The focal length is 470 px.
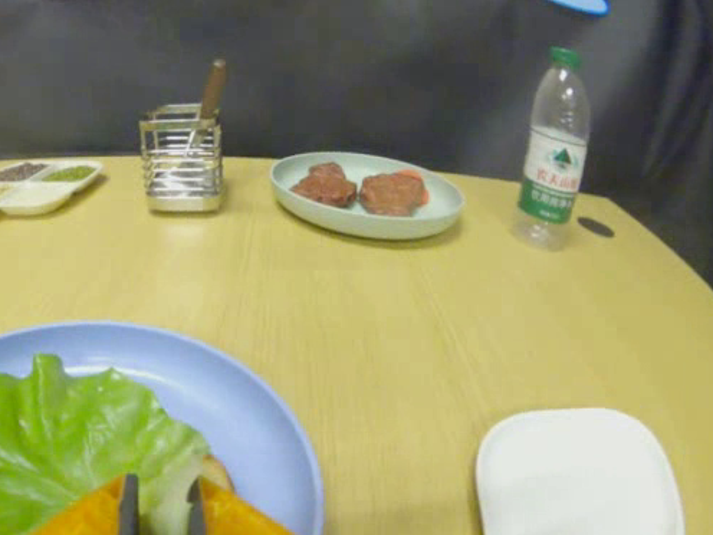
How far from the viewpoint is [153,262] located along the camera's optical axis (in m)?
0.38

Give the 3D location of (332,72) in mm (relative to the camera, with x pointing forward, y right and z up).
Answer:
(732, -13, 367)

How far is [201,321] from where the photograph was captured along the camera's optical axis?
313 mm

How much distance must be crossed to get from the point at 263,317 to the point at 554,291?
280mm

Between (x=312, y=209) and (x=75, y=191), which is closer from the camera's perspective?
(x=312, y=209)

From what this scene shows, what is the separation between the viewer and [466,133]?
2.670ft

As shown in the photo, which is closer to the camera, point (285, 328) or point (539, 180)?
point (285, 328)

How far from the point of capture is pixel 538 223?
50.4 cm

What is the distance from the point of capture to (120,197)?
0.52 meters

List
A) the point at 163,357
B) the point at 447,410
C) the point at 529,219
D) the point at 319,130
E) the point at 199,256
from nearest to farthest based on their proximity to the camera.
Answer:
the point at 163,357, the point at 447,410, the point at 199,256, the point at 529,219, the point at 319,130

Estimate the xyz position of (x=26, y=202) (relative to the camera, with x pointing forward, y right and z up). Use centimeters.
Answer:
(44.6, -37.3, 9.7)

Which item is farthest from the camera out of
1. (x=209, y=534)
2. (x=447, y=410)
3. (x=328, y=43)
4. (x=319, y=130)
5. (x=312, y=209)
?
(x=319, y=130)

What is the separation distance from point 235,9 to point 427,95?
0.35 m

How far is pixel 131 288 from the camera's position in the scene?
33.9 cm

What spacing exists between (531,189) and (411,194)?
0.465 feet

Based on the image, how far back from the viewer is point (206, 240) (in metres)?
0.43

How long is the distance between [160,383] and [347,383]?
112 mm

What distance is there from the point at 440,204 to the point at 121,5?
0.62 m

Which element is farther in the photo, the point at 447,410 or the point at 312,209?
the point at 312,209

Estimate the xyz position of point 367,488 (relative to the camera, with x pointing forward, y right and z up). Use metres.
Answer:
(0.210, 0.014, -0.121)

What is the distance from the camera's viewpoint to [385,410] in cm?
26.3

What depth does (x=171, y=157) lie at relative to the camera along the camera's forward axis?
1.515 ft

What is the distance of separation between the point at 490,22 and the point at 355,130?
1.175ft
